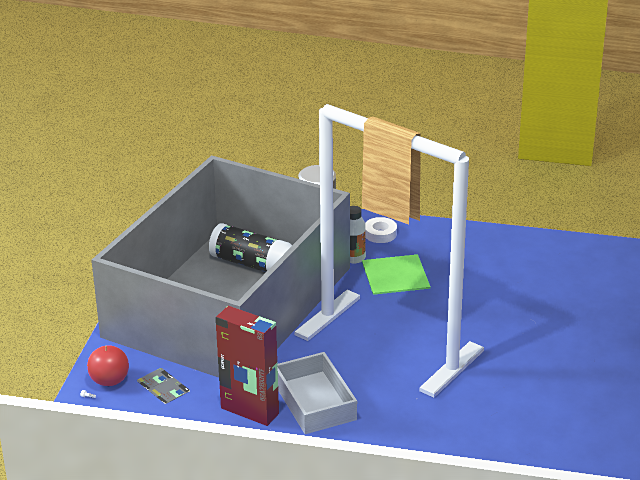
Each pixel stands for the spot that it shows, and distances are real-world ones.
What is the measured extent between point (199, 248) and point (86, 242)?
1.425m

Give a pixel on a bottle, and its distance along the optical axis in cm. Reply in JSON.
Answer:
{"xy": [246, 247], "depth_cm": 292.5}

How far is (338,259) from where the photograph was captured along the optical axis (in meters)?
2.903

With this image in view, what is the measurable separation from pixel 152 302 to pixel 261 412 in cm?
28.2

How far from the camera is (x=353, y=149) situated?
15.735ft

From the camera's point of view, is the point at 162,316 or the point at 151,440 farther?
the point at 162,316

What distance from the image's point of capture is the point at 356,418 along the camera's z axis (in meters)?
2.592

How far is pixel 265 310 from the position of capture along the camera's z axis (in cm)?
267.2

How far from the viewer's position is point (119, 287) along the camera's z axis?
2699mm

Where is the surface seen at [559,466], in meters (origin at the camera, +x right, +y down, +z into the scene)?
(0.385, 0.364, 2.494)

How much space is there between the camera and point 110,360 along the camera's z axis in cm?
263.9

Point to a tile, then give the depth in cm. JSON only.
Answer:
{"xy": [395, 274], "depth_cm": 293.9}

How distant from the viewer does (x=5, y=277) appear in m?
4.242

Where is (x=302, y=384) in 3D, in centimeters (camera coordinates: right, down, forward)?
(-3.0, 24.9, 267.0)

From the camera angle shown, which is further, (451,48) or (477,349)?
(451,48)

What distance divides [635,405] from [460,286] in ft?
1.186

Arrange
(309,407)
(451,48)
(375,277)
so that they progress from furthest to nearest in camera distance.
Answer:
(451,48), (375,277), (309,407)

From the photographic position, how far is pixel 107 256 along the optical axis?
2.722 m

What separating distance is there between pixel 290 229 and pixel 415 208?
1.427ft
